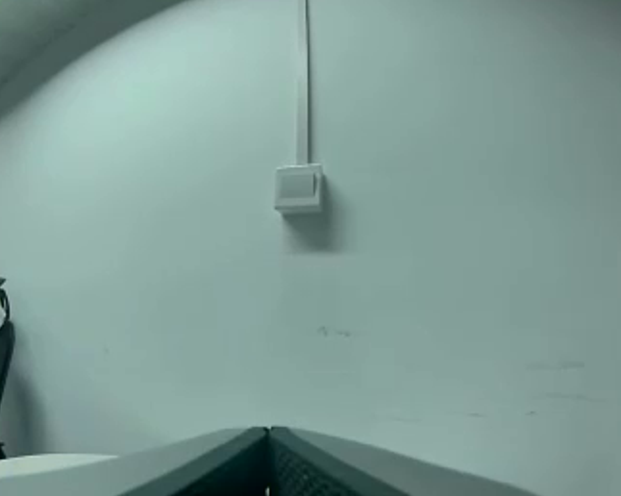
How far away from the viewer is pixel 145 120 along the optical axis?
0.741 metres

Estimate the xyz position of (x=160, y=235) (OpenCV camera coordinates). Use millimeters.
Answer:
(-354, -37, 641)

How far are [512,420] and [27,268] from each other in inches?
56.84

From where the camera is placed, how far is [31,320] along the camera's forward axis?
721 millimetres

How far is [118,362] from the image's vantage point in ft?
1.975

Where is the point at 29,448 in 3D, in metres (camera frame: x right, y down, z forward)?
(-1.049, 0.720, 0.633)

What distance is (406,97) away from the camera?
1.885 feet

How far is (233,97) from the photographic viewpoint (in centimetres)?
67.5

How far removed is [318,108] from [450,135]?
0.274m

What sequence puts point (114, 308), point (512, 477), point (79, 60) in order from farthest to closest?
point (79, 60) > point (114, 308) > point (512, 477)

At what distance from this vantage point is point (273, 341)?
1.733 ft

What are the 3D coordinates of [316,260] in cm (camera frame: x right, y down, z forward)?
(1.1, 2.3, 54.4)

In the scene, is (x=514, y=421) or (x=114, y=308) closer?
(x=514, y=421)

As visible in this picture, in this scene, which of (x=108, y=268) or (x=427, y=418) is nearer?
(x=427, y=418)

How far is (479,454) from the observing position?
403 mm

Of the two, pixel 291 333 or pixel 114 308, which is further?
pixel 114 308

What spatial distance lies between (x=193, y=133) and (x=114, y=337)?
556mm

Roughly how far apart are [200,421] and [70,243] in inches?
26.55

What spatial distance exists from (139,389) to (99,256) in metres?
0.380

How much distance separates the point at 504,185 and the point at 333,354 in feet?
1.457

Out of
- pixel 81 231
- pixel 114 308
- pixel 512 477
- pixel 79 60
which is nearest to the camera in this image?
pixel 512 477

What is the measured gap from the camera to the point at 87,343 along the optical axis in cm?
63.8

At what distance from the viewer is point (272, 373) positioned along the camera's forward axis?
515 millimetres
